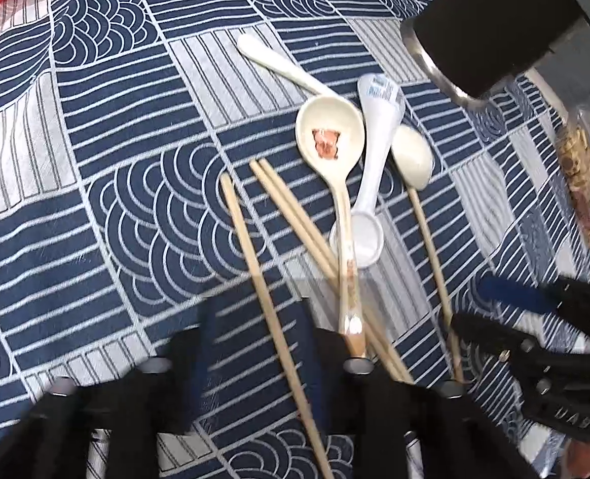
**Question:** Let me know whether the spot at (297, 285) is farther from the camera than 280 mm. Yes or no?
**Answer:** No.

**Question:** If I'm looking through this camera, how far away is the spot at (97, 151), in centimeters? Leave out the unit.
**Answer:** 13

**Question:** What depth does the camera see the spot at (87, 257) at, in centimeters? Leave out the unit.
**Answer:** 12

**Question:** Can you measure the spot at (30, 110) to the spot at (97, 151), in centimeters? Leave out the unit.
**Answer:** 6

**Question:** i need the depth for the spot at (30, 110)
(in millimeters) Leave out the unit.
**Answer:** 116

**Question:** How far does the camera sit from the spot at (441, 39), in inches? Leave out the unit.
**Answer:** 8

